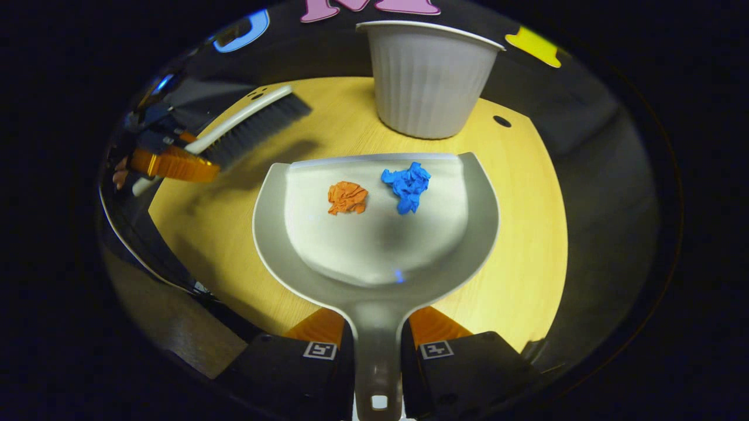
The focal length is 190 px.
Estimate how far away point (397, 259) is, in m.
0.16
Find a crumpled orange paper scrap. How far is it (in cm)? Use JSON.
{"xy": [346, 197], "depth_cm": 17.9}
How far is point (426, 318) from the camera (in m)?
0.10
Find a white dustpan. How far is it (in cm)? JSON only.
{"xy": [374, 234], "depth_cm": 17.1}
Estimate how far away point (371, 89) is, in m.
0.35
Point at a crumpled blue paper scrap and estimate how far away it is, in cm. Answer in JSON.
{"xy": [407, 185], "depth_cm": 17.4}
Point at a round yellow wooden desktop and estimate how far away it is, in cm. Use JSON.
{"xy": [526, 234], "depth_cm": 18.4}
